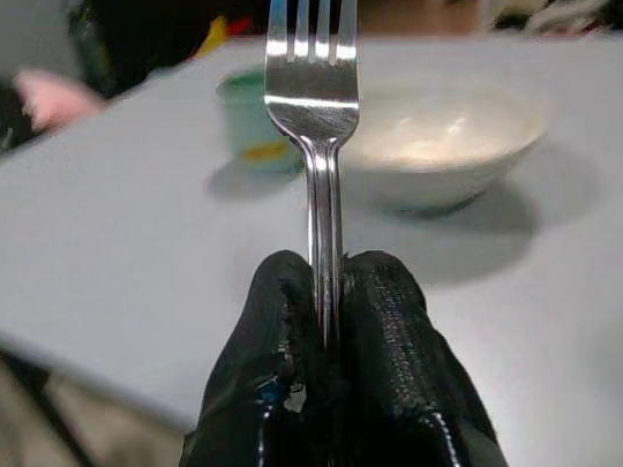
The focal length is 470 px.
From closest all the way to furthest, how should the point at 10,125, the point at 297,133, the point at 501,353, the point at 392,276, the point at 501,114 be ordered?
the point at 392,276, the point at 297,133, the point at 501,353, the point at 501,114, the point at 10,125

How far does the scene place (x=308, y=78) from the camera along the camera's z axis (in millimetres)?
120

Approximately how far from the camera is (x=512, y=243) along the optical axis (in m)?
0.29

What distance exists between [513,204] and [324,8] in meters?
0.25

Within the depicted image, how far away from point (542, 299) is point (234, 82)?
29.8 cm

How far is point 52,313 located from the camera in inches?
11.37

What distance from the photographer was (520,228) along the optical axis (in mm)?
306

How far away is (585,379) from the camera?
219mm

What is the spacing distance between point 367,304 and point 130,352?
0.22 metres

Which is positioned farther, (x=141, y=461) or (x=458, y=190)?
(x=141, y=461)

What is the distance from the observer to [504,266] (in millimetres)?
280

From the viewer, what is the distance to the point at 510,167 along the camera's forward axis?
28.2 cm

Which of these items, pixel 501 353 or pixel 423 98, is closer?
pixel 501 353

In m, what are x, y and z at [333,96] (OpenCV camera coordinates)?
(0.006, -0.035, 0.120)

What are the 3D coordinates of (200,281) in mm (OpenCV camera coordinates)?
(-71, 31, 297)

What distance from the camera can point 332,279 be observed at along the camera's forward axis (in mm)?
88

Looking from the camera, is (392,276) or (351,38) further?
(351,38)

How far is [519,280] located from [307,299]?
22.5 cm

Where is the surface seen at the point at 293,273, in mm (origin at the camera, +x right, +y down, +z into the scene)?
(-3, 7, 82)

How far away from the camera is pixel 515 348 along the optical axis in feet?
0.77

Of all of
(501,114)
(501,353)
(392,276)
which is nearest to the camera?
(392,276)

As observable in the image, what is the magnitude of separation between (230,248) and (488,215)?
17.5 cm

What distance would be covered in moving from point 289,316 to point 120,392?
0.652 ft
